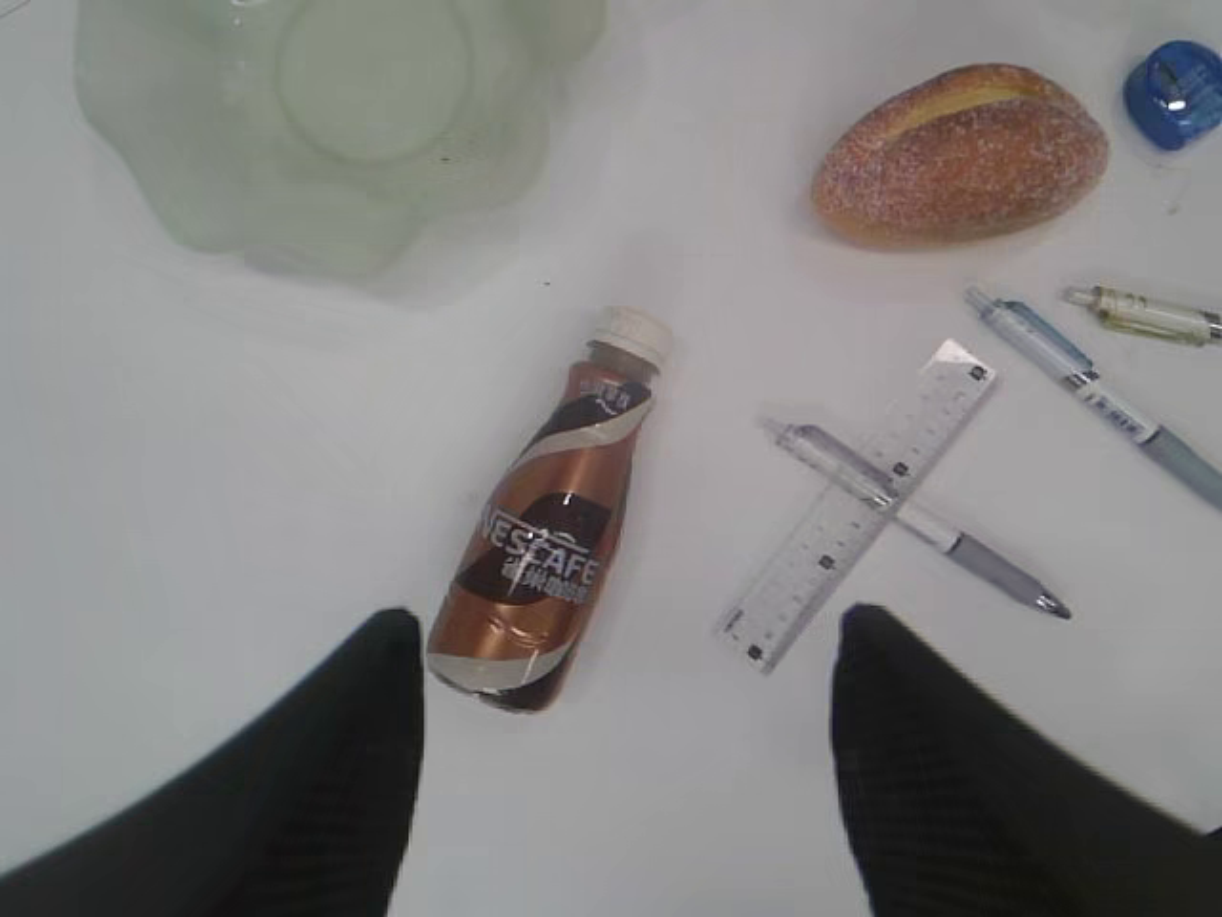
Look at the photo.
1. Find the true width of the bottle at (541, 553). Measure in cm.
5.1 centimetres.
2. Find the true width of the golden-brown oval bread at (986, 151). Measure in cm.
6.2 centimetres.
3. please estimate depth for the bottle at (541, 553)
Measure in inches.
14.1 inches.
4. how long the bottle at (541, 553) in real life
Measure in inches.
6.4 inches.
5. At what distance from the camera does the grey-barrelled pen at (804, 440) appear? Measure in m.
0.402 metres.
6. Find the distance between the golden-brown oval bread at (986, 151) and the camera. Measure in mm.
350 millimetres.
